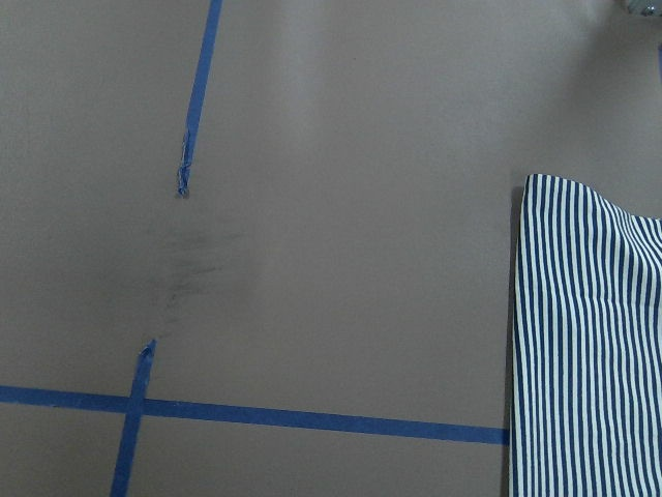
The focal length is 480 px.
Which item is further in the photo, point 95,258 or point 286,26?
point 286,26

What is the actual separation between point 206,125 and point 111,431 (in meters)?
0.22

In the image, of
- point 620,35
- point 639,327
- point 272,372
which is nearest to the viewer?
point 272,372

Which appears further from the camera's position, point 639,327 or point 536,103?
point 536,103

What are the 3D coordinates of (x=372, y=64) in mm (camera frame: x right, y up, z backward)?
(34, 155, -401)

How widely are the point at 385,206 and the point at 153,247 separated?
16.9 centimetres

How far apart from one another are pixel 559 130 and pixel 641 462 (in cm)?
25.2

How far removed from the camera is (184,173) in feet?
1.17

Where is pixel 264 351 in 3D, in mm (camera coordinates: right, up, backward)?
(-45, -67, -321)

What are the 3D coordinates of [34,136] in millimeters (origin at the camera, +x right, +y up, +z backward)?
(-220, 85, -355)

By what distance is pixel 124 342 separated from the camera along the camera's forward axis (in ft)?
1.03

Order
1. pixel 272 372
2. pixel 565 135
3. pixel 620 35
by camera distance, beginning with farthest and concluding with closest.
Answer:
pixel 620 35 > pixel 565 135 > pixel 272 372

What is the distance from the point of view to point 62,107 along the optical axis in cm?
36.4

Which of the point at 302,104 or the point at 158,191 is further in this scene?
the point at 302,104

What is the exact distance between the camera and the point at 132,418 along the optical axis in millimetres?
301

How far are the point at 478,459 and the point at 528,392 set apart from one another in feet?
0.18

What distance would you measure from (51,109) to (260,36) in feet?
0.56

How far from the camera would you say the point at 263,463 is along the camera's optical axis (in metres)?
0.30

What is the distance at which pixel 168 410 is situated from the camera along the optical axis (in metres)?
0.30

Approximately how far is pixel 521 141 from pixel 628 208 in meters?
0.10

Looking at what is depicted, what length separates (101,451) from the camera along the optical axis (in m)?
0.29

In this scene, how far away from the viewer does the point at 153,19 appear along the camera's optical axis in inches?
15.61

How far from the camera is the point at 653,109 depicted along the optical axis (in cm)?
41.2
